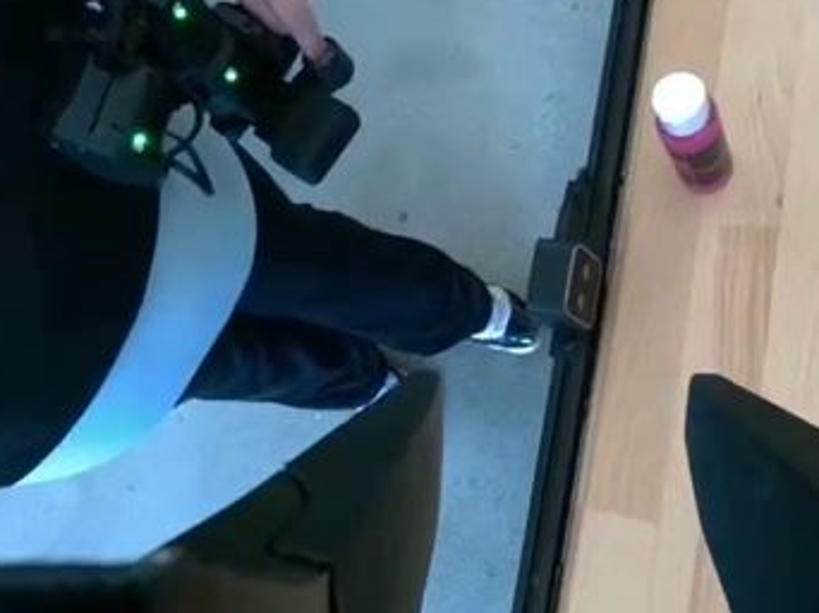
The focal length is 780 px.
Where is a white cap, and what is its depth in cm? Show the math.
Position in the image: (681, 101)
Opposite edges: (681, 73), (681, 135)
Apparent size = 135 − 73 = 62 px
True size ≈ 3.1 cm
Depth = focal length × true size / apparent size = 780 × 3.1 / 62 = 39.0 cm
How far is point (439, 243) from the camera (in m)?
1.526
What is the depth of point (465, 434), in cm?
140.7
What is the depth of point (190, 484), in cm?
159.4
